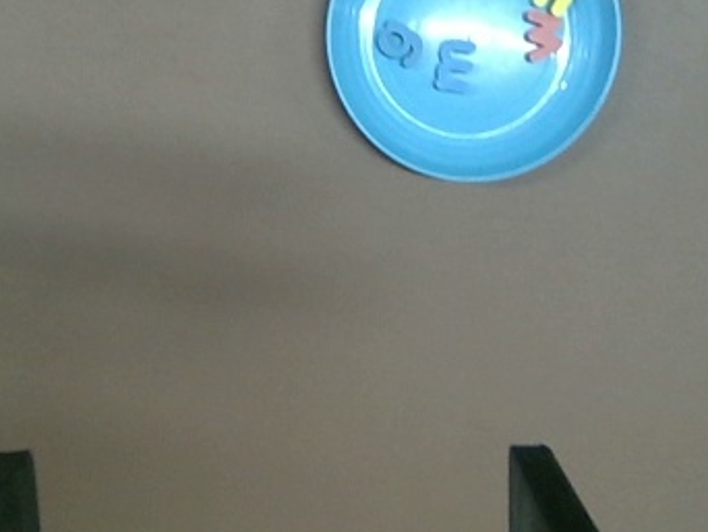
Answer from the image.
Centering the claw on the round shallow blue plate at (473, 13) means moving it eleven centimetres right and twelve centimetres up.
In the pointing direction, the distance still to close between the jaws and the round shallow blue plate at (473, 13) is forty centimetres.
